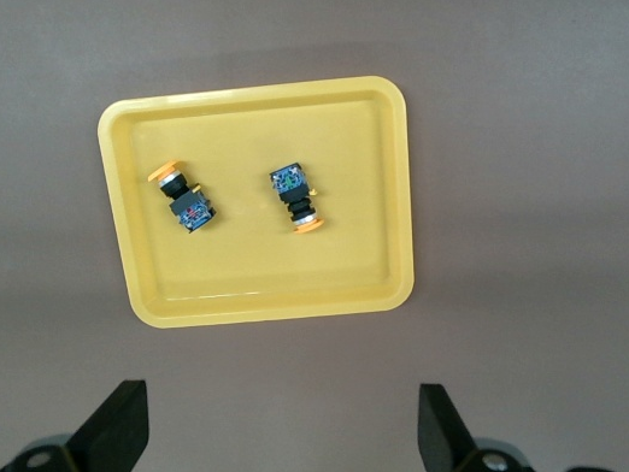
Prompt: How far into the scene is the point at <30, 28>, counting from the camera in centimetres?
Response: 50.5 cm

Prompt: Is the point at <63, 6> more in the foreground than the point at <190, 354>? (yes/no)
Response: Yes

Prompt: Looking at this photo, what's the depth of the point at <321, 282> in centimetres?
Response: 57.1 cm

